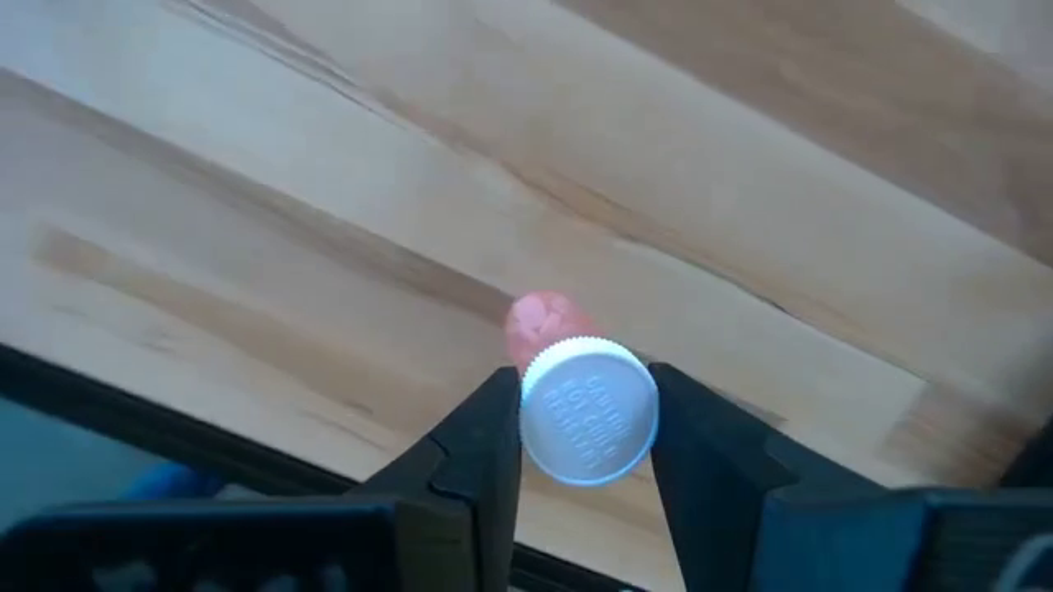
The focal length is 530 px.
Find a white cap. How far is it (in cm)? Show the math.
Location: (589, 388)
Opposite edges: (589, 337), (589, 485)
Size in the image = 485 - 337 = 148 px
Physical size ≈ 2.7 cm
Depth = focal length × physical size / size in the image = 530 × 2.7 / 148 = 9.7 cm
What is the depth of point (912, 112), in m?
0.173
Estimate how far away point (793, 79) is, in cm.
16.9
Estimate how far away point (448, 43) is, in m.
0.162
